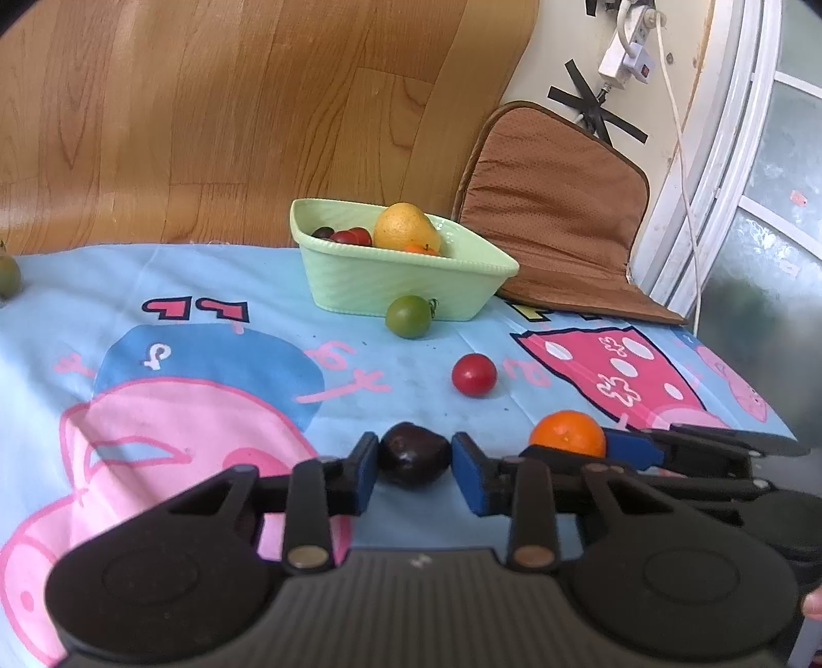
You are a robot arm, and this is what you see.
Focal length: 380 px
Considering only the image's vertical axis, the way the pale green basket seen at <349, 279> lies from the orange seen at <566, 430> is up.
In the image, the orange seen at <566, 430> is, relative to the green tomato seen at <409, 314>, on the right.
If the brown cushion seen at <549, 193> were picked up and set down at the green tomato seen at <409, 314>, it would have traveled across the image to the left.
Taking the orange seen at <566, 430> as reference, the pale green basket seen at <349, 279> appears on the left side in the photo.
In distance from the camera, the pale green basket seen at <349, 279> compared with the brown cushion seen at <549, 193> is closer.
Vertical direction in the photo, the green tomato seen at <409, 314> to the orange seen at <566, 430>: down.
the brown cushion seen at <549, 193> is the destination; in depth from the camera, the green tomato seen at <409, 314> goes farther
